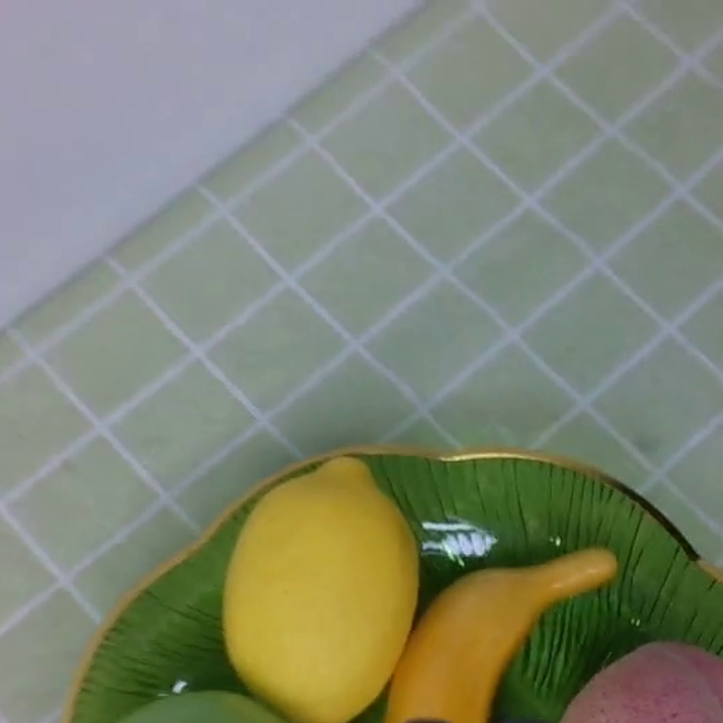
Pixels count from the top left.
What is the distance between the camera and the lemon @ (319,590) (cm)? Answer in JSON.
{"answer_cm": 36.8}
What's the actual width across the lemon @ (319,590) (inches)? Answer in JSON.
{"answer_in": 2.4}
